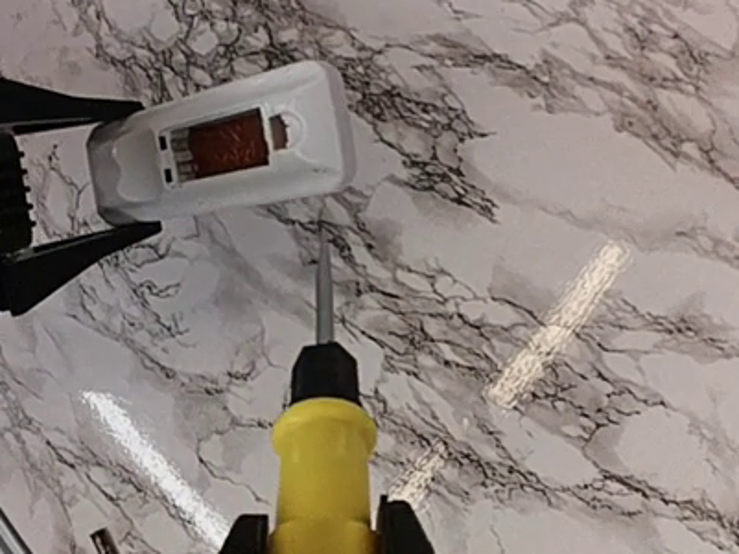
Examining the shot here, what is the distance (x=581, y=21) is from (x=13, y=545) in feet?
1.800

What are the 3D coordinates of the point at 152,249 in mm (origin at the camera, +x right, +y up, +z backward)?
(-148, 18, -416)

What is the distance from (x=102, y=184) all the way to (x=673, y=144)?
33.3 cm

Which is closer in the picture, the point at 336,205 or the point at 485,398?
the point at 485,398

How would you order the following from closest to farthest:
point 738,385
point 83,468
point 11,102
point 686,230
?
point 11,102
point 738,385
point 686,230
point 83,468

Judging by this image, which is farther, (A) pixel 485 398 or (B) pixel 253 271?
(B) pixel 253 271

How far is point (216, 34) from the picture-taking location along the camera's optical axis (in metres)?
0.447

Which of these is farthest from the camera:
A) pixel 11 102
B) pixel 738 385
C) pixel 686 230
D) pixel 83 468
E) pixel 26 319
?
pixel 26 319

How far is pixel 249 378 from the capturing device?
385 millimetres

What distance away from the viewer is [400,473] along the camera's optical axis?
14.06 inches

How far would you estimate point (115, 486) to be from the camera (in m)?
0.384

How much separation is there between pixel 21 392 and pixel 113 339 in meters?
0.090

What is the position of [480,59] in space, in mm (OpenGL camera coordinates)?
(76, 143, -404)

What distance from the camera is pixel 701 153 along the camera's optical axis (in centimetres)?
36.3

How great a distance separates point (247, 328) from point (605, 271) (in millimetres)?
221

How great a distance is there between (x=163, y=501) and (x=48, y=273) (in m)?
0.205

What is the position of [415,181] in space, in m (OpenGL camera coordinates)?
(0.029, 0.059, -0.394)

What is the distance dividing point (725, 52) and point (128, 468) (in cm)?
48.9

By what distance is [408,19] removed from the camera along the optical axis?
16.57 inches

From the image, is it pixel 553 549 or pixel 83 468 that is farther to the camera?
pixel 83 468

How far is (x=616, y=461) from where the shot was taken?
33.7 cm

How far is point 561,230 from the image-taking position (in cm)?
37.1

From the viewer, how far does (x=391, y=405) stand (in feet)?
1.203
